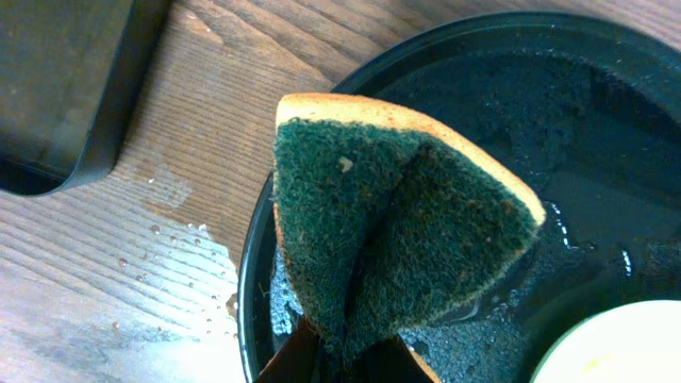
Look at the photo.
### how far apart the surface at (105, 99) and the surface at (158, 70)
1.9 inches.

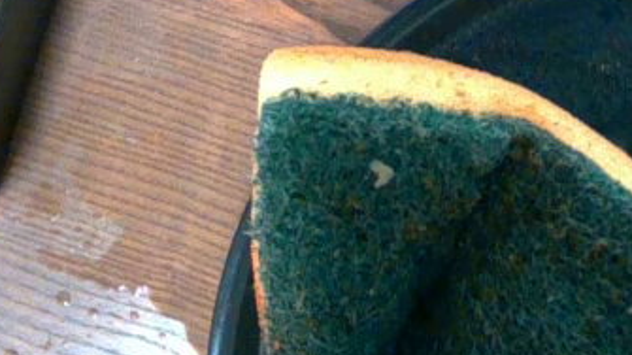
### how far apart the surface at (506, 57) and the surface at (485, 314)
7.4 inches.

